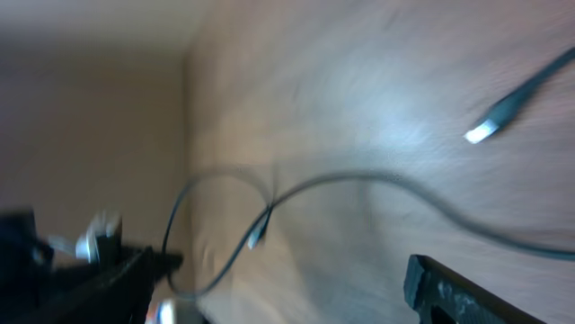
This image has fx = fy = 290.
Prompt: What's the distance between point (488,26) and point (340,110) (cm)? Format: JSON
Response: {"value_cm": 16.1}

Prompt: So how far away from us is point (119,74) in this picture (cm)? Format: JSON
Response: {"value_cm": 85.2}

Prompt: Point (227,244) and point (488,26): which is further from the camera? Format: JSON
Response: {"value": "point (227,244)"}

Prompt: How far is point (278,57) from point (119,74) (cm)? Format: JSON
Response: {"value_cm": 62.8}

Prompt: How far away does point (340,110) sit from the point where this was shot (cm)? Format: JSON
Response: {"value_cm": 34.3}

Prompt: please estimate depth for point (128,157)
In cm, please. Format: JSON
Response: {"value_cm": 85.8}

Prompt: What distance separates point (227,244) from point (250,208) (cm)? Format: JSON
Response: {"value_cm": 16.7}

